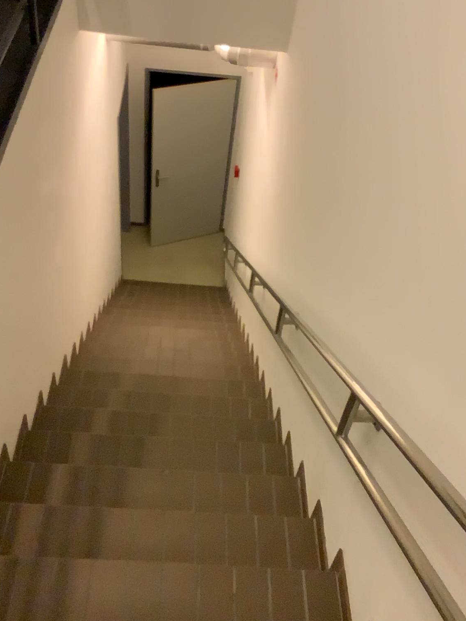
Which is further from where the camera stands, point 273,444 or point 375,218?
point 273,444

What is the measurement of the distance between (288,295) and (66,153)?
1.39 metres

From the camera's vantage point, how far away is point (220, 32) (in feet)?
12.5

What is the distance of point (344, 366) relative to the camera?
2.14 m

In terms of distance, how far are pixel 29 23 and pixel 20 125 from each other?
1.50 feet

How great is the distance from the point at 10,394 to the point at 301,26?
7.73 ft

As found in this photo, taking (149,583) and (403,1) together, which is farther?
(149,583)

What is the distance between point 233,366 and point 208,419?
98 centimetres

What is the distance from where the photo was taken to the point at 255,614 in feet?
6.11

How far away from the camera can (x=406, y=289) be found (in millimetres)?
1633

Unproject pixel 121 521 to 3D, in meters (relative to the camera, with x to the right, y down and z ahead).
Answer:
(-0.38, 0.73, 2.26)

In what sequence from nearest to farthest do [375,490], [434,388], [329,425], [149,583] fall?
[434,388]
[375,490]
[149,583]
[329,425]

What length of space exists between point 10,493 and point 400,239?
1610 millimetres

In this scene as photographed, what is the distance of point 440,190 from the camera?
1456 millimetres

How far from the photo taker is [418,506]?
4.63 ft

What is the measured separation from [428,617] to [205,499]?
1.25 m

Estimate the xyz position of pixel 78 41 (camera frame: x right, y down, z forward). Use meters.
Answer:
(-0.89, -1.54, 3.84)

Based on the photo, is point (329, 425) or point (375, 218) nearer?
point (375, 218)

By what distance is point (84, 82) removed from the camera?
416 centimetres

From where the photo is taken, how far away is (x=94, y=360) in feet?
13.3

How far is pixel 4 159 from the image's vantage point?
229 centimetres

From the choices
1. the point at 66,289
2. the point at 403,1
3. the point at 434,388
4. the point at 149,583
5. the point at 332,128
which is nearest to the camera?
the point at 434,388

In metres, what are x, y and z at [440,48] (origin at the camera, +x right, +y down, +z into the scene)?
(0.46, -0.58, 1.50)
